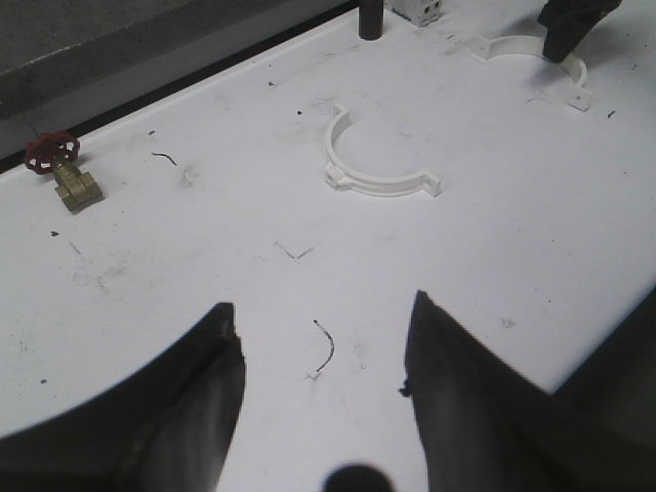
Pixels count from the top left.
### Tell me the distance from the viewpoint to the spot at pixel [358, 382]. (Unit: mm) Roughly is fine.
The camera sees the spot at pixel [358, 382] at a depth of 363 mm.

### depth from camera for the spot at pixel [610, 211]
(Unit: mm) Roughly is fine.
The depth at the spot at pixel [610, 211] is 451 mm.

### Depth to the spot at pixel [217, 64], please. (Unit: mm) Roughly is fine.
The range from the camera to the spot at pixel [217, 64] is 607 mm.

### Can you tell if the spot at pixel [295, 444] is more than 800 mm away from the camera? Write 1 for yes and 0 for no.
0

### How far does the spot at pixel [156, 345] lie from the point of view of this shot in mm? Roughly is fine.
From the viewpoint of this photo, the spot at pixel [156, 345] is 387 mm away.

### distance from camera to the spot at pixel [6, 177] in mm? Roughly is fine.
From where the picture was taken, the spot at pixel [6, 177] is about 504 mm away.

